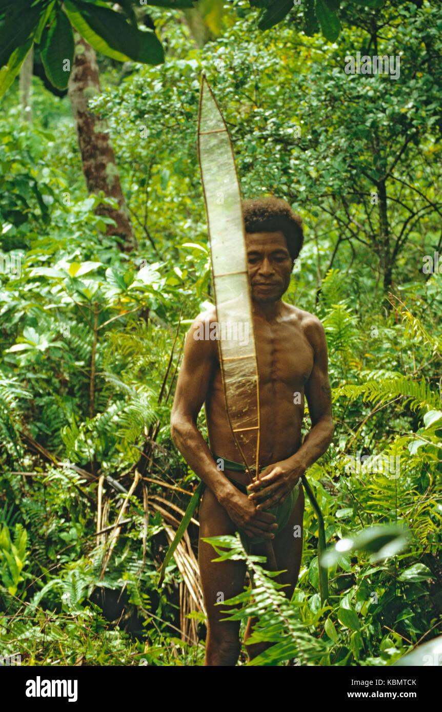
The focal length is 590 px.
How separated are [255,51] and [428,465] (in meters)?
3.80

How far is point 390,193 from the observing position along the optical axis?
19.7 feet

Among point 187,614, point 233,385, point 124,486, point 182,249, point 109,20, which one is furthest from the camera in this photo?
point 182,249

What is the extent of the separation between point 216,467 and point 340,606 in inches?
37.4

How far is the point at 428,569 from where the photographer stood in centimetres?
255

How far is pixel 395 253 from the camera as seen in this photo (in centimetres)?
541

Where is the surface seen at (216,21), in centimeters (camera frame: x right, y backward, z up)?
(-1, -141, 80)

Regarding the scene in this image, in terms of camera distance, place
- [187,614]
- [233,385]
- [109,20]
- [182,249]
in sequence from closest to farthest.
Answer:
1. [109,20]
2. [233,385]
3. [187,614]
4. [182,249]

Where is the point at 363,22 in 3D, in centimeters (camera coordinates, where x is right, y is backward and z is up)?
(124, -510, 290)

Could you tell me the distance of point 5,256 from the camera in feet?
15.5

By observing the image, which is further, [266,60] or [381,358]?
[266,60]

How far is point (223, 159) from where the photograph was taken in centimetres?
171

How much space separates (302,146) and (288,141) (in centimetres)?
12

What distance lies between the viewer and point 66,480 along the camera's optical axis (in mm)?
3568

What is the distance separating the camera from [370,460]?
9.84 ft

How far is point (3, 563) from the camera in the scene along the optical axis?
325 cm

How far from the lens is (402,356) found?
3.96 meters

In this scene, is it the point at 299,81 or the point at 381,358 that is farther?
the point at 299,81

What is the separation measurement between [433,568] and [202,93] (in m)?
2.33

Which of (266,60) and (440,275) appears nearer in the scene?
(440,275)

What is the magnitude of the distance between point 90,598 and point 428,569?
1834mm

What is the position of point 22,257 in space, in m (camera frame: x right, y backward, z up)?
(-1.61, -4.78, 0.80)

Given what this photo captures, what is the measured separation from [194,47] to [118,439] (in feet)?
19.9
